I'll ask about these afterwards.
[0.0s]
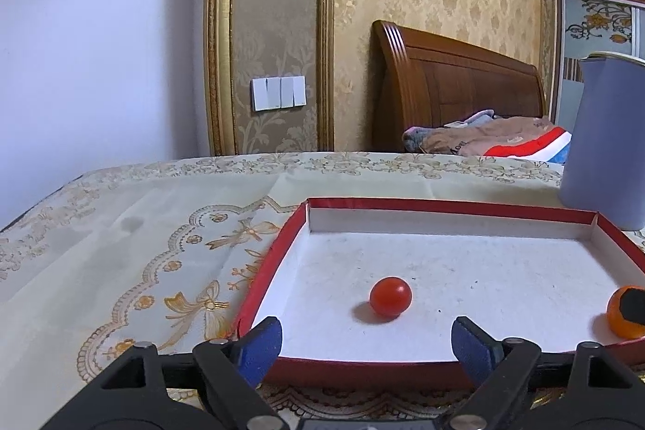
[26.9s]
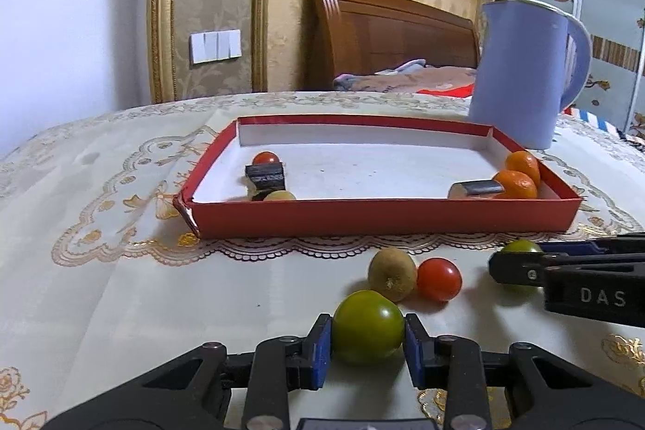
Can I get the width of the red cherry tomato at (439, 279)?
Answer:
2.6 cm
